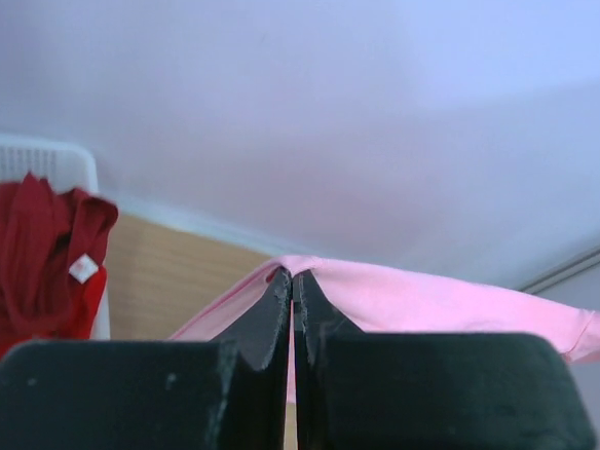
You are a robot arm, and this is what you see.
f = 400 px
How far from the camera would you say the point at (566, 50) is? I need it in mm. 500 millimeters
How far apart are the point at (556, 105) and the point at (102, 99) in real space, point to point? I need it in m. 0.641 meters
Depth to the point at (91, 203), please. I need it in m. 0.532 meters
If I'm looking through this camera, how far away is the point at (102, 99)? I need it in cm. 56.4 centimeters
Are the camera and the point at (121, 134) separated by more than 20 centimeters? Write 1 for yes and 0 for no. 1
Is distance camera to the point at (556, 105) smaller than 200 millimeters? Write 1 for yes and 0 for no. 0
